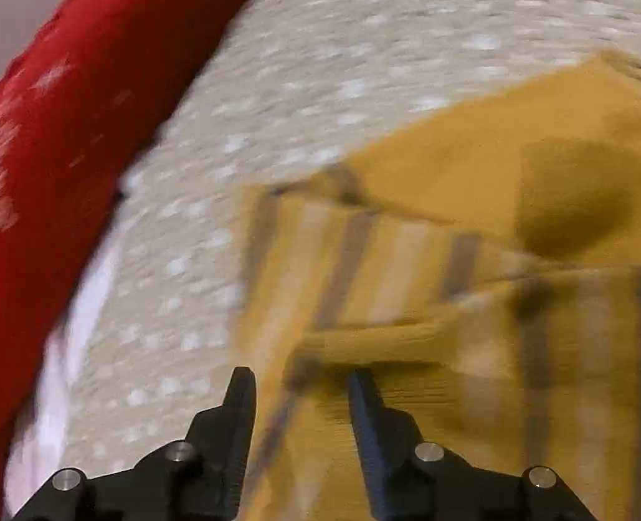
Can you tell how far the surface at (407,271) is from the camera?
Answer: 12.6 centimeters
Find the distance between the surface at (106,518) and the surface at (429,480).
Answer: 6.9 centimeters
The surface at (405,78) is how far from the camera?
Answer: 20.3 centimeters
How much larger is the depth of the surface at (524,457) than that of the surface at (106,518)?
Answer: 3.4 centimeters
